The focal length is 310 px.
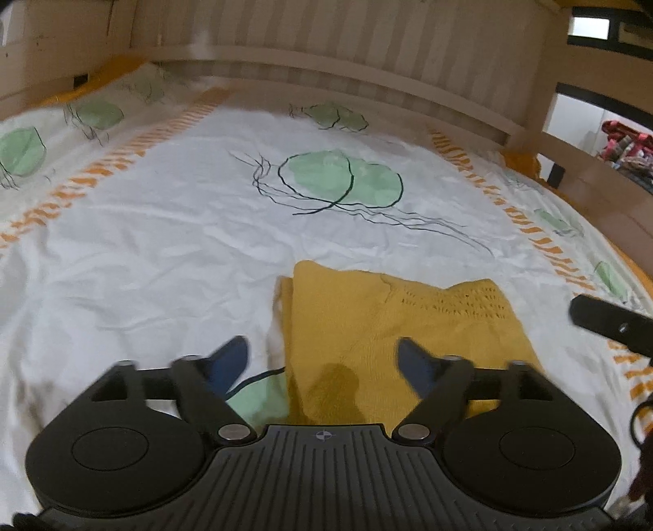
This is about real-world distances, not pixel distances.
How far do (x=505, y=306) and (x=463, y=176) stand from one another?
0.60 meters

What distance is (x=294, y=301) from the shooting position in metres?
0.21

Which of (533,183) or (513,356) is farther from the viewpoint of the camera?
(533,183)

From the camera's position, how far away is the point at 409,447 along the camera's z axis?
0.182 ft

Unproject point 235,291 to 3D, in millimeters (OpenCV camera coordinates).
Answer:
(-72, 15, 243)

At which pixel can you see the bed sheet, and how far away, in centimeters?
[163,253], 25.8 centimeters

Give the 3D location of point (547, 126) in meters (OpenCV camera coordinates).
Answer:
(1.012, -0.656, 0.964)

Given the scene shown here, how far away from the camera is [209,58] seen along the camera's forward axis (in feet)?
2.94

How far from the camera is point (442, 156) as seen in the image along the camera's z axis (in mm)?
886

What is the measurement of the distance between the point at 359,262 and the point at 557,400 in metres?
0.26

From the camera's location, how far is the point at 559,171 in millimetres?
899

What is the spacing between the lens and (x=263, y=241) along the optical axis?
0.31 meters

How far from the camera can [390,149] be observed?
748mm

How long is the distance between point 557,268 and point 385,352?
17.03 inches

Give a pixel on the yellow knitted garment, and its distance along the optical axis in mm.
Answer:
[392, 327], 206 mm

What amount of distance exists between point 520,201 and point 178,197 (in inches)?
32.74

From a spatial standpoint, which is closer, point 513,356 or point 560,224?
point 513,356

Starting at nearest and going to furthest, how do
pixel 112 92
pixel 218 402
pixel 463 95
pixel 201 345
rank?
pixel 218 402 → pixel 201 345 → pixel 112 92 → pixel 463 95

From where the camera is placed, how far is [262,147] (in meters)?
0.58
